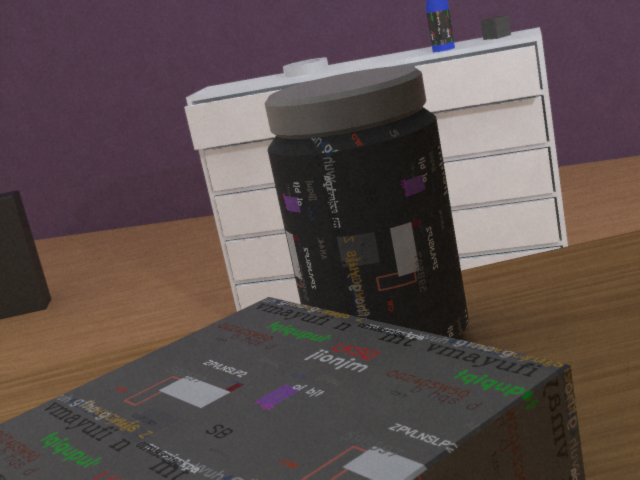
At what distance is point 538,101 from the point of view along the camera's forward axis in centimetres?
197.7

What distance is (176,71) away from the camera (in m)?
3.399

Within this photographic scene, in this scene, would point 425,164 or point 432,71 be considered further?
point 432,71

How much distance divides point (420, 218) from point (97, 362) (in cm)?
18.1

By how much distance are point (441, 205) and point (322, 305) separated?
6.0 cm

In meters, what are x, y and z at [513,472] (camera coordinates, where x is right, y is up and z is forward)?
(0.047, -0.057, 0.221)

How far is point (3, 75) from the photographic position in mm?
3548

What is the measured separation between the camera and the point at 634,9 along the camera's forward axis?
300.8cm

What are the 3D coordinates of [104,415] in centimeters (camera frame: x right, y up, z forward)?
(-6.2, -5.0, 25.8)

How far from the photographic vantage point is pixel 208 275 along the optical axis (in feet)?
9.191

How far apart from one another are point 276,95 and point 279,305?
87mm

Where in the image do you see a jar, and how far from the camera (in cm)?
(367,199), 33.0 cm

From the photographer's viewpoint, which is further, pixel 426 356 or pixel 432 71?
pixel 432 71

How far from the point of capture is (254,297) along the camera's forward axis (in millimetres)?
2269

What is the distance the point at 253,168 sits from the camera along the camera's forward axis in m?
2.161

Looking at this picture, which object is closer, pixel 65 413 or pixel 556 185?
pixel 65 413

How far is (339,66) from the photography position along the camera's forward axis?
2.140m

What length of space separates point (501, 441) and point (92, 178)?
353.9 cm
